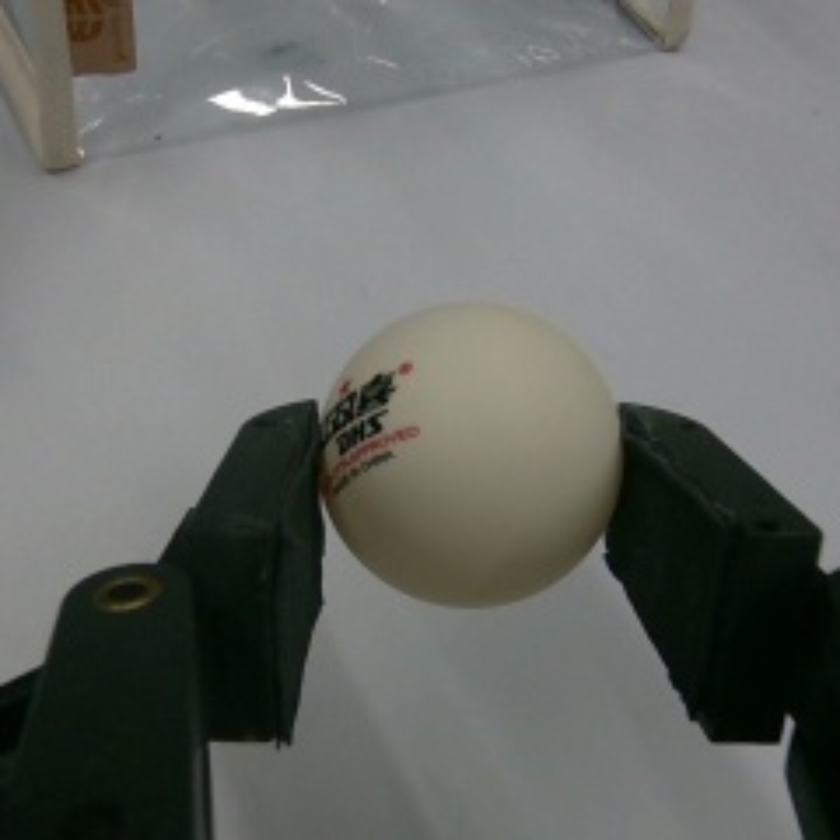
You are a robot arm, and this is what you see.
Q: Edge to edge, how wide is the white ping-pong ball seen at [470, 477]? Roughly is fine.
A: 3 centimeters
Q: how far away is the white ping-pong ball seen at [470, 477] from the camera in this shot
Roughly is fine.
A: 7 centimeters
